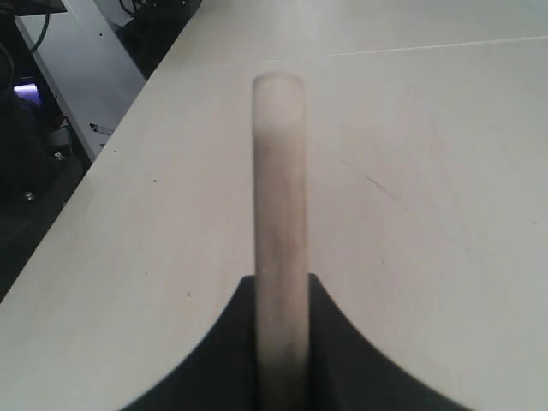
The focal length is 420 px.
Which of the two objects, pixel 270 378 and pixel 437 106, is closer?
pixel 270 378

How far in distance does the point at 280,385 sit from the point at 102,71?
1.37 metres

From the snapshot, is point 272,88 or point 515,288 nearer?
point 272,88

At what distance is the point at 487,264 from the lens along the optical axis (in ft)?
1.16

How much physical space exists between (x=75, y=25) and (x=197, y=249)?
1074mm

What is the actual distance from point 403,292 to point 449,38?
0.56 meters

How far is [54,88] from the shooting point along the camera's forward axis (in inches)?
52.97

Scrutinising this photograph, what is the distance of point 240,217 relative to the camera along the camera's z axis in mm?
432

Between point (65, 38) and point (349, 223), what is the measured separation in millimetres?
1165

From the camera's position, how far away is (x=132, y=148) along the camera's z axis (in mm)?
561

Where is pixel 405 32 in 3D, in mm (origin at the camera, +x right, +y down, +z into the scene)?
(245, -290, 784)

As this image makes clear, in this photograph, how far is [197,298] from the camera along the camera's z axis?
358mm

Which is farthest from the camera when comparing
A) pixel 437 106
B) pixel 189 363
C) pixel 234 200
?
pixel 437 106

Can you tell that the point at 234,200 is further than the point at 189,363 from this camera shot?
Yes

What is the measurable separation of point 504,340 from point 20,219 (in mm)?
443

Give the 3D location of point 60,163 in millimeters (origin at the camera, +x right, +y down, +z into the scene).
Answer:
(-244, -30, 491)

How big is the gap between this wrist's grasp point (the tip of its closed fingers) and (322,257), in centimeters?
26.4

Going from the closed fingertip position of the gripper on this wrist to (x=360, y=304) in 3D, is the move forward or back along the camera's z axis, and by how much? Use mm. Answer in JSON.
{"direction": "forward", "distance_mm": 216}

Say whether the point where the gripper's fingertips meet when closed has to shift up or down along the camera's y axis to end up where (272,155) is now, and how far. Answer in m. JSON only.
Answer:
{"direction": "up", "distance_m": 0.040}

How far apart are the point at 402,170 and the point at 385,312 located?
0.612 feet

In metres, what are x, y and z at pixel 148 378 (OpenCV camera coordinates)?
(-0.090, 0.137, 0.308)

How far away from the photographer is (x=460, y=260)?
360 millimetres

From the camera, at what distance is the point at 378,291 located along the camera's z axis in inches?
13.54

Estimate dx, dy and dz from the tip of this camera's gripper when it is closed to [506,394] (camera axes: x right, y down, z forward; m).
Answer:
(0.149, 0.098, 0.153)

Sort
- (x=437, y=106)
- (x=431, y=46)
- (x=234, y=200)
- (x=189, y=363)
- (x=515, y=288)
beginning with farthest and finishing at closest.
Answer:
(x=431, y=46) → (x=437, y=106) → (x=234, y=200) → (x=515, y=288) → (x=189, y=363)

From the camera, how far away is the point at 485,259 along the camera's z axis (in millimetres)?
358

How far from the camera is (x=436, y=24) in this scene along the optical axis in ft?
2.62
